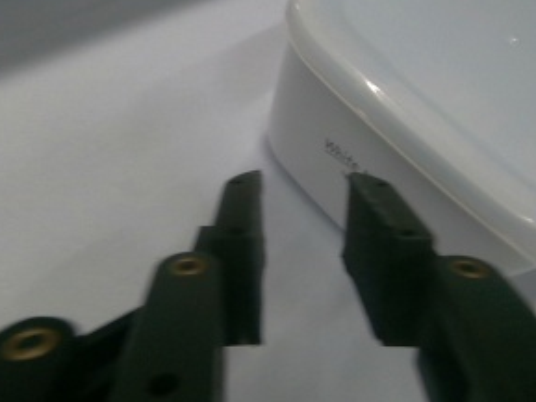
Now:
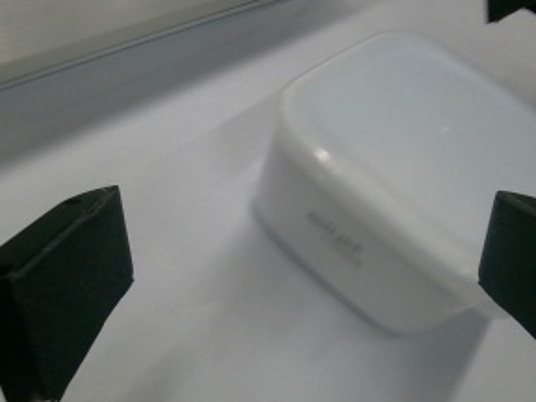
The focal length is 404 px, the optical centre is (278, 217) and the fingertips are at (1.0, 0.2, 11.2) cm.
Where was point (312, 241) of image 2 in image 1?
[331, 182]
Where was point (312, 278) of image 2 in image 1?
[329, 226]
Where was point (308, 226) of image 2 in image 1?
[325, 159]
